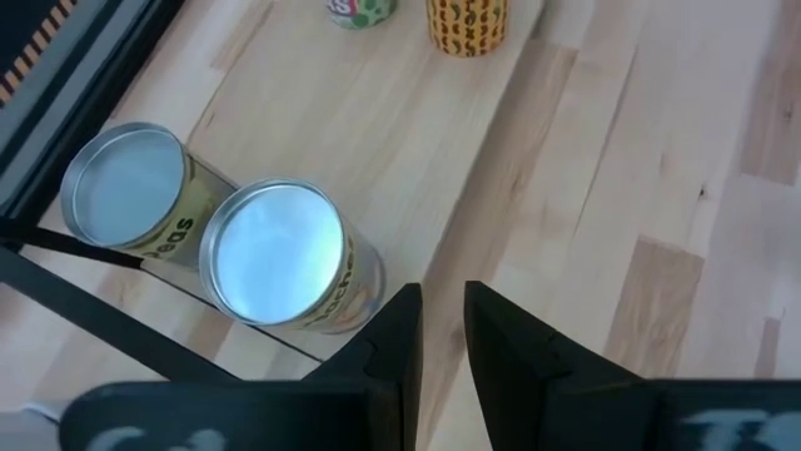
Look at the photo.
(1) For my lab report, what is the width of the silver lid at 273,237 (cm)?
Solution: 6.6
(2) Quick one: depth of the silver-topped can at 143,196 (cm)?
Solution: 20.0
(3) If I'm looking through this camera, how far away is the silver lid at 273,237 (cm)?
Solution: 18.4
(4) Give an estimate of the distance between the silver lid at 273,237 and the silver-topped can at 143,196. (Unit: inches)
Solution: 2.9
